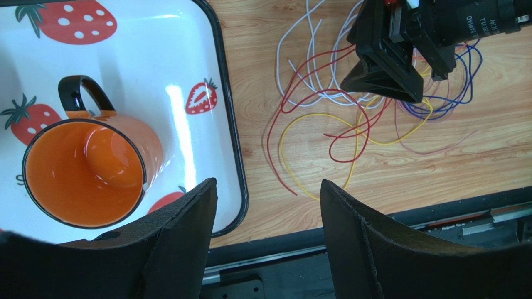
**I need to center on the orange mug seen at 93,160. Shift left or right?
A: left B: right**
A

**Is the strawberry-print tray seen at 144,47 at a distance of less than 10 centimetres from the tips of the gripper fingers?
A: Yes B: No**
B

**What distance along the pointing axis separates the jaws from the orange mug seen at 93,160?
A: 49.9 centimetres B: 28.0 centimetres C: 15.7 centimetres D: 8.8 centimetres**
D

